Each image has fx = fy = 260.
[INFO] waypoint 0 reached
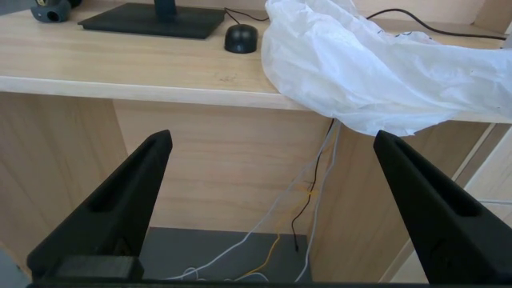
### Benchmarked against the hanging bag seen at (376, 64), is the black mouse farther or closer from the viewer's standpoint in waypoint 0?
farther

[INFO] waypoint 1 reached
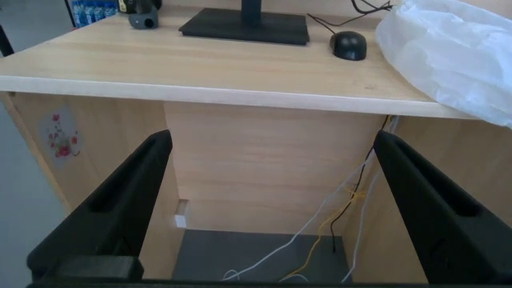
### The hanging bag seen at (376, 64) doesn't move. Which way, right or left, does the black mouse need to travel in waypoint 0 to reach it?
right

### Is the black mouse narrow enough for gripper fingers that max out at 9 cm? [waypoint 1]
yes

